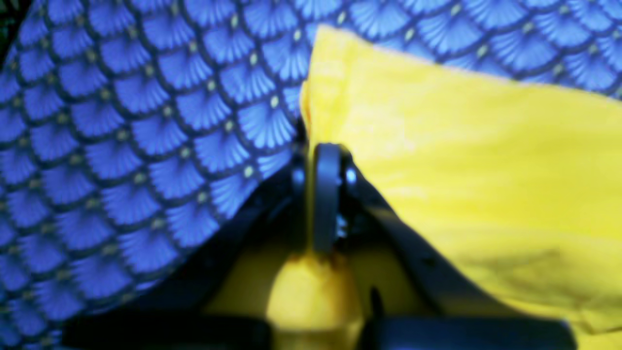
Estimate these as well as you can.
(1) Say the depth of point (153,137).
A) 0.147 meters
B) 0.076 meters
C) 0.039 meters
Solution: A
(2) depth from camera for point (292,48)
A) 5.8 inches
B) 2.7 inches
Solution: A
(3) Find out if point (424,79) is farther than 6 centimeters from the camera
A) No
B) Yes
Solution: B
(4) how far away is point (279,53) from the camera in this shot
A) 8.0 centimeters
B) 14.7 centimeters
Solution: B
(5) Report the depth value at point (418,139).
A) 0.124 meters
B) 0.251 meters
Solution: A
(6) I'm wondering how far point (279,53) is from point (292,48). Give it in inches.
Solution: 0.3 inches
